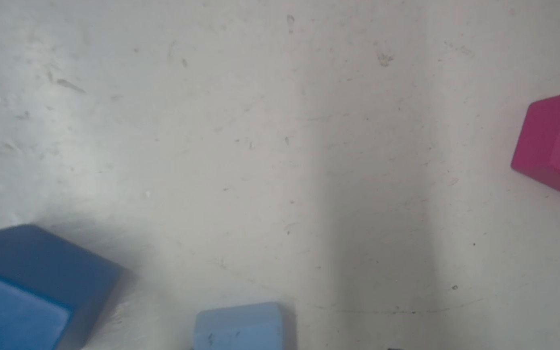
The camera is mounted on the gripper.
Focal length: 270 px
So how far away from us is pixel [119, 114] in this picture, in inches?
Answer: About 3.2 inches
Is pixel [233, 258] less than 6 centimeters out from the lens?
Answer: No
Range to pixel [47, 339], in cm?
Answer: About 5.2 centimeters
